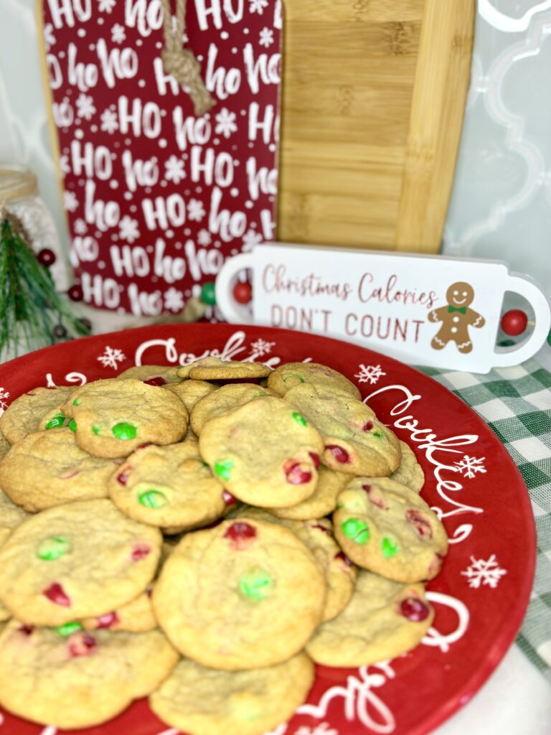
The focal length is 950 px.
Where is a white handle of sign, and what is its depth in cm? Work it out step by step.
Pixel: (227, 289)
Edges: (232, 324), (234, 255)
Span in pixels = √((234 − 232)² + (324 − 255)²) = 69 px
Physical span ≈ 4.8 cm
Distance = focal length × physical span / span in pixels = 950 × 4.8 / 69 = 66.1 cm
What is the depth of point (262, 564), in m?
0.458
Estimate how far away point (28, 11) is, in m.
0.667
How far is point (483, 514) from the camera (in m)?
0.502
